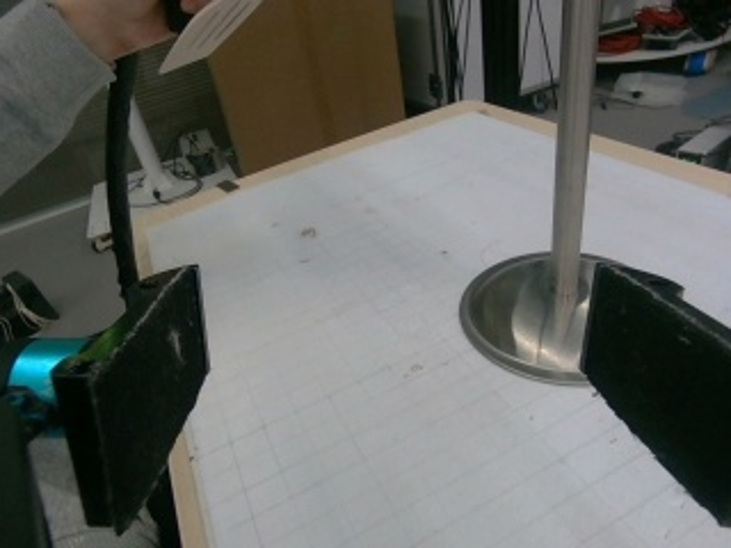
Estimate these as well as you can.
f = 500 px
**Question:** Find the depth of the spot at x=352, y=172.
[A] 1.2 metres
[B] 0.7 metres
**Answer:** B

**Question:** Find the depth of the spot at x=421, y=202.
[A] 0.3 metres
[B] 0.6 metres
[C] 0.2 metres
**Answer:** B

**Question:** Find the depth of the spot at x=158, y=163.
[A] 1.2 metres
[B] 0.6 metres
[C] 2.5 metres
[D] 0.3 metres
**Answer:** C

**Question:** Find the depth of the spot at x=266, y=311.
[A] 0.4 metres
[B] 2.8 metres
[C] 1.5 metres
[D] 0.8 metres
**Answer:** A

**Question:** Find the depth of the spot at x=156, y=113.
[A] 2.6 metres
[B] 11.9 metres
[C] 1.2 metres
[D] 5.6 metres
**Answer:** A

